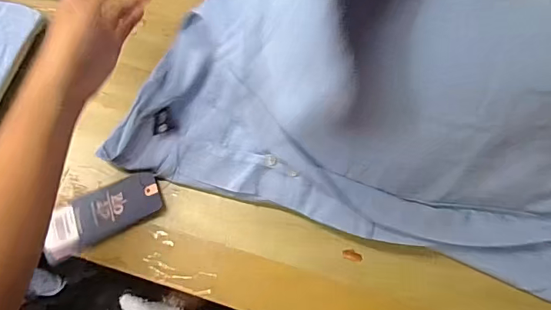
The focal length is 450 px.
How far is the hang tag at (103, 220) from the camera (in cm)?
43.8
